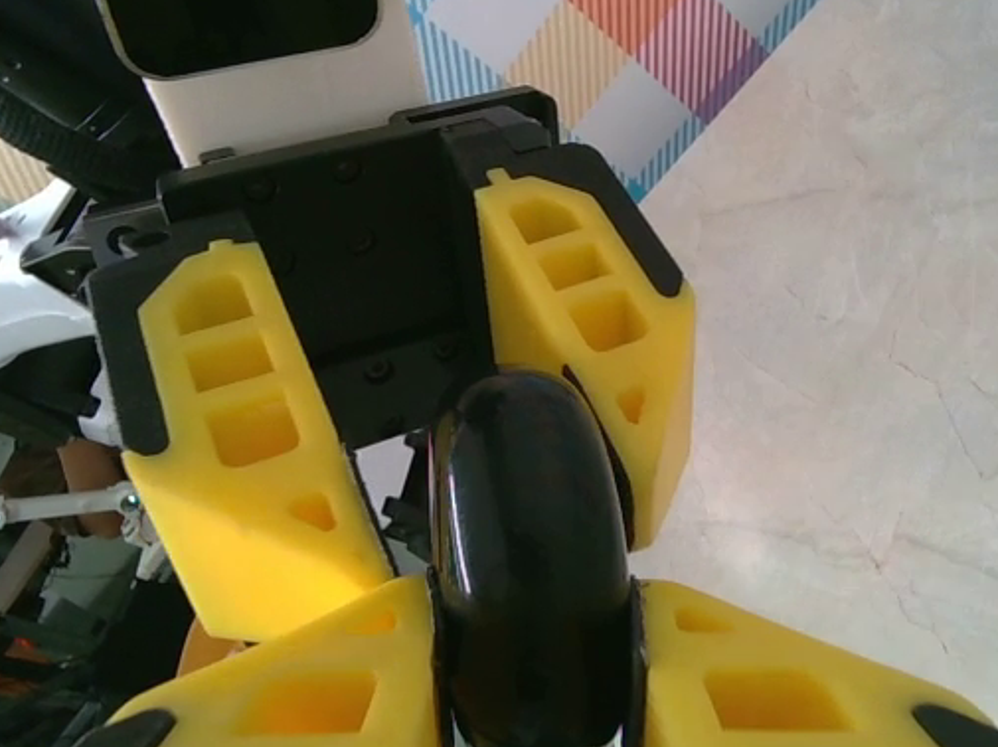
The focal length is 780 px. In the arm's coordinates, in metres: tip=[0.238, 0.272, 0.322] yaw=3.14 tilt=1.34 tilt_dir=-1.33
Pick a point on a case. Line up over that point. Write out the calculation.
Case: at (526, 548)
Where the gripper would land: (538, 625)
Error right in the image ≈ 0.015 m
Error up in the image ≈ -0.002 m
Image right, in the arm's axes = (cos(yaw), sin(yaw)) = (cos(3.14), sin(3.14)) = (-1.000, 0.002)
Image up, in the arm's axes = (-sin(yaw), cos(yaw)) = (-0.002, -1.000)
Move = error right × image right + error up × image up = 0.015 × (-1.000, 0.002) + (-0.002) × (-0.002, -1.000) = (-0.015, 0.002) m
Target = tip + move = (0.238, 0.272) + (-0.015, 0.002) = (0.223, 0.274) m
Distance to move = √((-0.015)² + 0.002²) = 0.015 m
Lined up already (within 0.02 m)? 0.015 < 0.02, so yes
